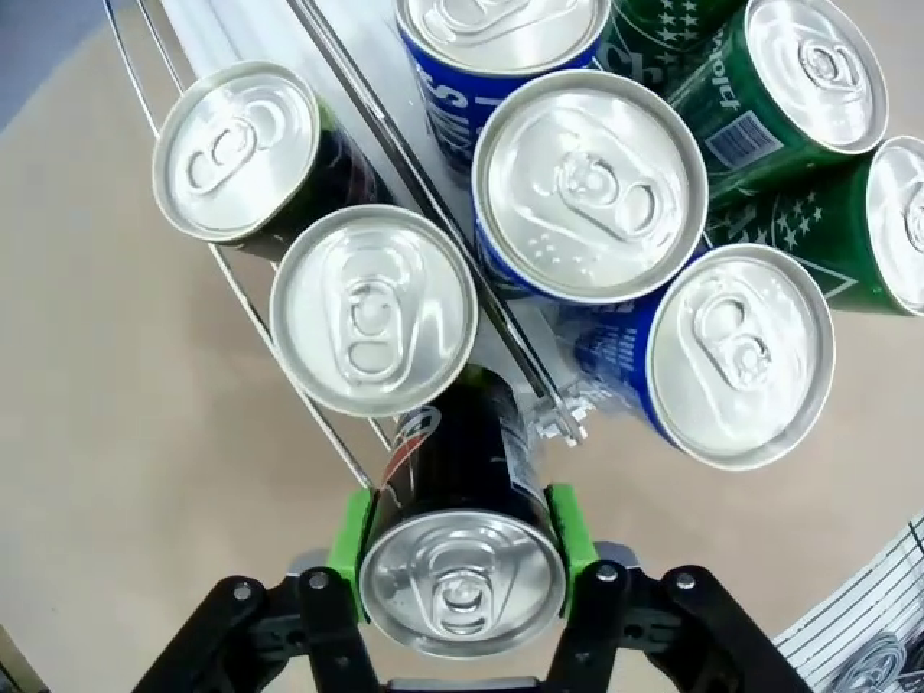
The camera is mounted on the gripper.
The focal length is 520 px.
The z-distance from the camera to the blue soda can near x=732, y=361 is 106 mm.
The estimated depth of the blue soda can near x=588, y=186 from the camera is 104 mm.
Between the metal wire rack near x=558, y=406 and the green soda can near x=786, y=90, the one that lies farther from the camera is the metal wire rack.
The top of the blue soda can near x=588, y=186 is 145 mm above the floor.
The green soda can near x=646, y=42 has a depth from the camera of 151 mm.
